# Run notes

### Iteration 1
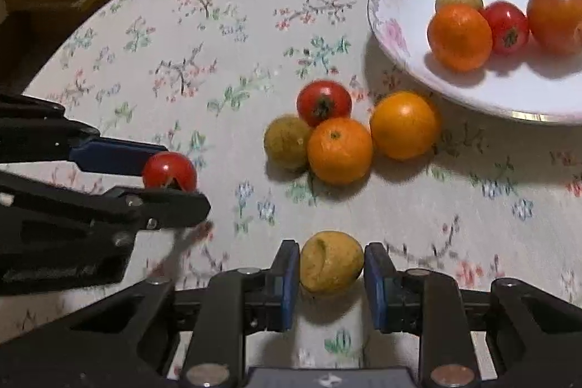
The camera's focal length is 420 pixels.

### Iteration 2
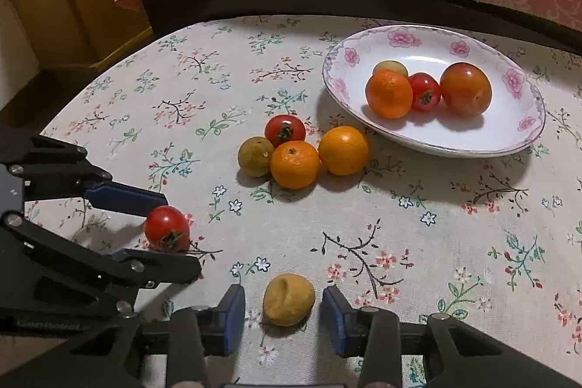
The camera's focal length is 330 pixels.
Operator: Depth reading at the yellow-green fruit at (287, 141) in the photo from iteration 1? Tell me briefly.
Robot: Looks like 201 mm.
